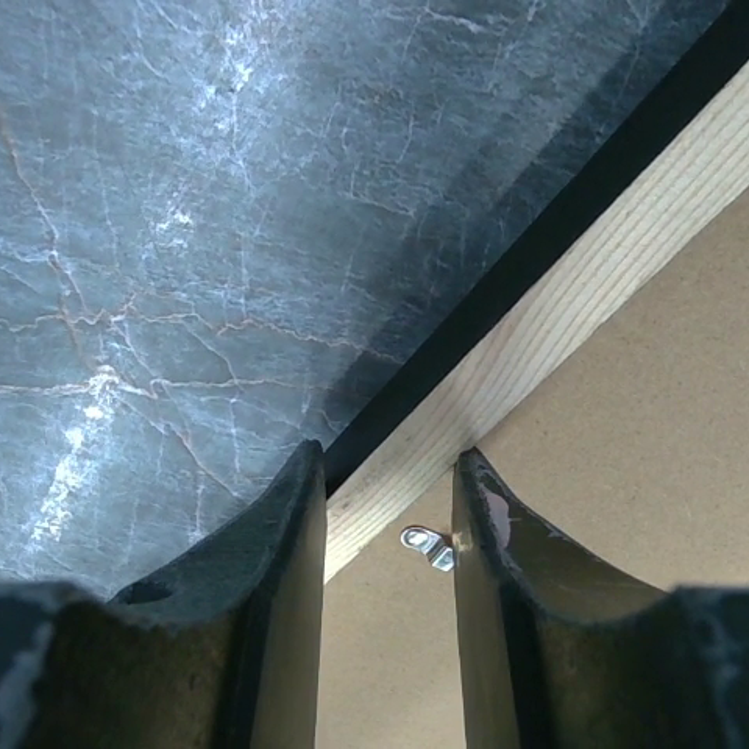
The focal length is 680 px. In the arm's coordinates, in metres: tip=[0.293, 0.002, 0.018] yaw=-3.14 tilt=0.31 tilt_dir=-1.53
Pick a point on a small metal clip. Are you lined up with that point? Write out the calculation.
Small metal clip: pixel (420, 537)
Spot straight below the gripper: (392, 460)
Error right in the picture ≈ 0.006 m
Error up in the picture ≈ -0.031 m
Picture right, in the arm's axes = (cos(yaw), sin(yaw)) = (cos(-3.14), sin(-3.14)) = (-1.000, -0.002)
Picture up, in the arm's axes = (-sin(yaw), cos(yaw)) = (0.002, -1.000)
Move = error right × picture right + error up × picture up = 0.006 × (-1.000, -0.002) + (-0.031) × (0.002, -1.000) = (-0.006, 0.031) m
Goal = tip + move = (0.293, 0.002) + (-0.006, 0.031) = (0.287, 0.033) m
Length of the move = √((-0.006)² + 0.031²) = 0.032 m
Lined up (within 0.02 m)? 0.032 ≥ 0.02, so no
